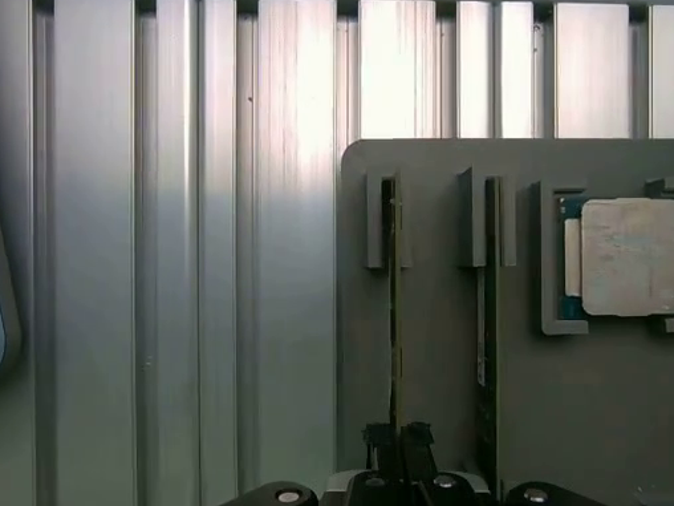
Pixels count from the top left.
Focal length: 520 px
Input: Distance of the spot at pixel (285,367) from the lens? In mm, please. A rough figure will do. Format: JSON
Output: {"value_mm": 208}
Input: The spot at pixel (597,441) — depth? In mm, please. A rough figure will do. Format: JSON
Output: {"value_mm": 196}
Input: From this vantage point, how far off is the spot at pixel (556,497)? In mm, please. A rough figure will do. Format: JSON
Output: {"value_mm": 95}
Input: Which is the more distant of the spot at pixel (384,468) and the spot at pixel (547,243)? Format: JSON
Output: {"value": "spot at pixel (547,243)"}
Input: Distance between the spot at pixel (303,465) and the spot at pixel (547,243) please
In mm, please. A rough figure will do. Format: JSON
Output: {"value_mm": 128}
Input: Give me the range from the camera to the spot at pixel (297,68). In mm, please. A rough figure will do. Format: JSON
Output: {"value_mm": 211}
Input: At what distance from the camera does the spot at pixel (303,465) appear? In mm, please. A rough figure will do. Format: JSON
Output: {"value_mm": 206}
